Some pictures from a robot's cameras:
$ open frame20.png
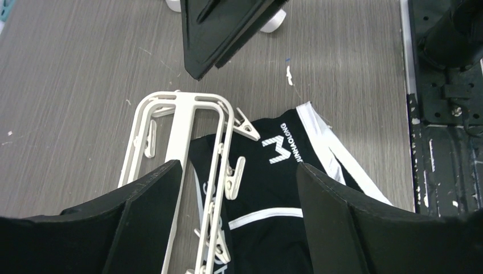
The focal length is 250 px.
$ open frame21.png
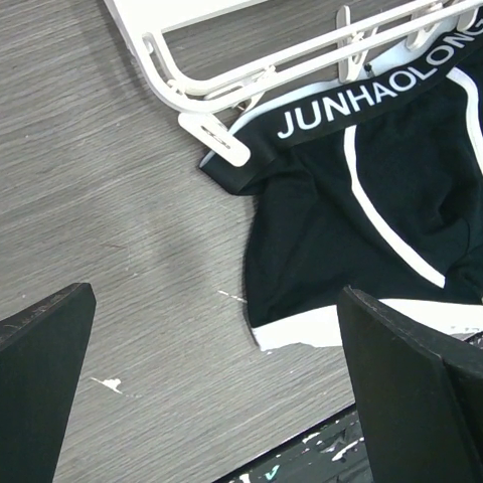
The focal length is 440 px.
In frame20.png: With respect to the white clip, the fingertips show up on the right side of the frame.
